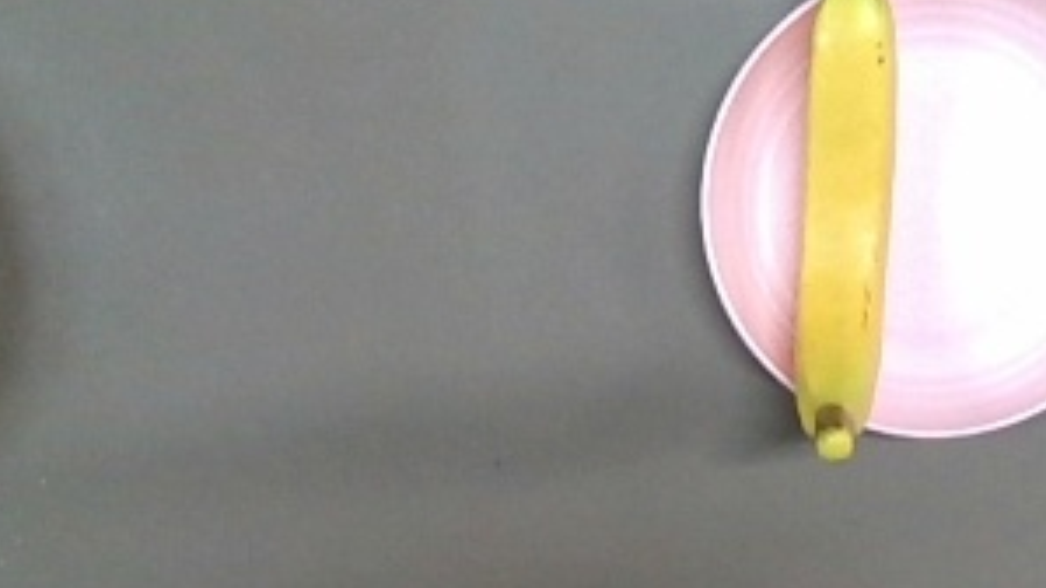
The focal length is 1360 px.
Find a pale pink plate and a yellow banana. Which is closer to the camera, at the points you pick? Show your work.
Pale pink plate: at (1016, 194), depth ≈ 58.0 cm
Yellow banana: at (848, 194), depth ≈ 50.6 cm
Compare the depths: 50.6 < 58.0
Closer: yellow banana
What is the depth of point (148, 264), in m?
0.61
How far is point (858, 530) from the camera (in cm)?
62.0
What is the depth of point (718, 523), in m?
0.62
